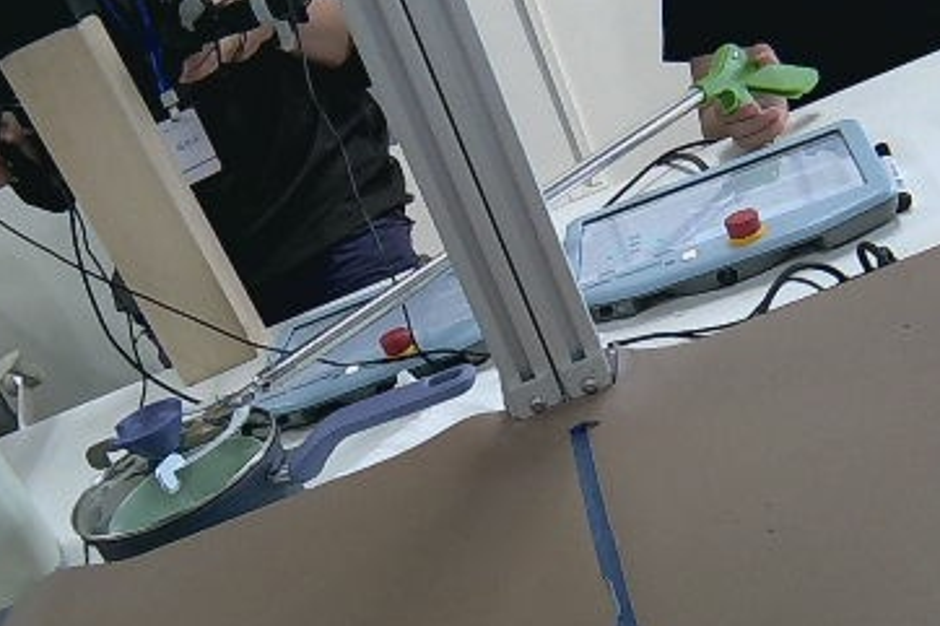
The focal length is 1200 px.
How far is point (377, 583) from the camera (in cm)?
63.9
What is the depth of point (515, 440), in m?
0.713
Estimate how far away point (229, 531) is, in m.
0.767
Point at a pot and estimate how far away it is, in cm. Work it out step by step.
Pixel: (242, 471)
Endpoints: (74, 523), (471, 369)
Span in the image = √((471 − 74)² + (523 − 369)²) = 426 px
Real span ≈ 32.5 cm
Distance = focal length × real span / span in the image = 1200 × 32.5 / 426 = 91.5 cm
